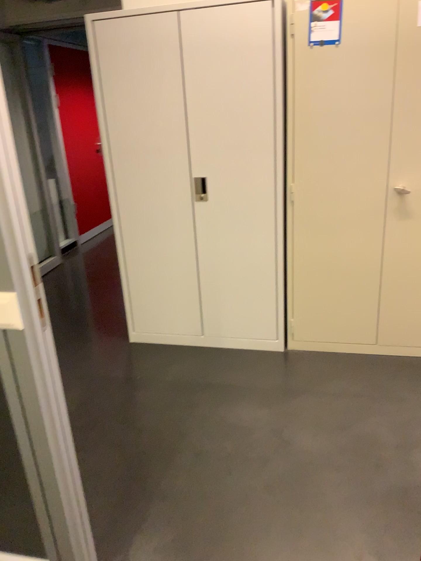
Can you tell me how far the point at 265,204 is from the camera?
255 cm

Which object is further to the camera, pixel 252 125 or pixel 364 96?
pixel 252 125

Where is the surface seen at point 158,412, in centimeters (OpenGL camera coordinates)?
(-26, -68, -232)

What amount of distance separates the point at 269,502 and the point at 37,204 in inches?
139

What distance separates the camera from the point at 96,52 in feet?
8.13

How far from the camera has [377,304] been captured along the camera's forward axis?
2.63 meters

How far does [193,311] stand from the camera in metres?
2.86

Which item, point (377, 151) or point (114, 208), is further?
point (114, 208)

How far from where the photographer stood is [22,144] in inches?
168

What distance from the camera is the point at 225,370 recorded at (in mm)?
2662

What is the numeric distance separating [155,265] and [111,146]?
724mm

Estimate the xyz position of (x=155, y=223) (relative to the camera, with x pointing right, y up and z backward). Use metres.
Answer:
(-0.31, 0.30, -2.73)

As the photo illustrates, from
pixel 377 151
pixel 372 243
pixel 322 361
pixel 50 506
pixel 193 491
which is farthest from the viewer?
pixel 322 361

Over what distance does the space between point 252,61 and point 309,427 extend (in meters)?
1.78

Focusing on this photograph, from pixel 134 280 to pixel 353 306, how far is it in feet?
4.26

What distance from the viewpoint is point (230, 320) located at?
2.83 meters

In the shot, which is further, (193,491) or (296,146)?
(296,146)

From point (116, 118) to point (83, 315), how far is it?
5.02 ft

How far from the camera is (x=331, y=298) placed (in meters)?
2.67

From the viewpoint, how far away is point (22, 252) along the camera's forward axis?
1.00m

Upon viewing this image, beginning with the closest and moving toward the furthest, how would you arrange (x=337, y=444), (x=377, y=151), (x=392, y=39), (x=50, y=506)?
(x=50, y=506), (x=337, y=444), (x=392, y=39), (x=377, y=151)

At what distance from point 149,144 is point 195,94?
0.37m

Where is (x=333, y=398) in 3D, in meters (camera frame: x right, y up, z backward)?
(0.62, -0.62, -2.34)
